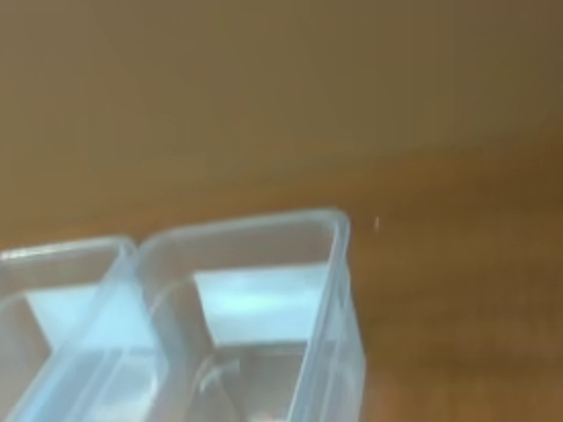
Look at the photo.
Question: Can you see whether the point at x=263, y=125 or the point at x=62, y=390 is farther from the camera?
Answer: The point at x=263, y=125, by depth.

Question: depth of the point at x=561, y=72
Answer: Its depth is about 0.570 meters.

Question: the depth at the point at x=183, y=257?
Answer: That's 0.413 meters.

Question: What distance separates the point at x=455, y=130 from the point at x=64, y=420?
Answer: 0.420 meters

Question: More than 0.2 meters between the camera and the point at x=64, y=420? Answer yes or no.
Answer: yes

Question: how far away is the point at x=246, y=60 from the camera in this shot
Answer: Depth: 0.592 meters.

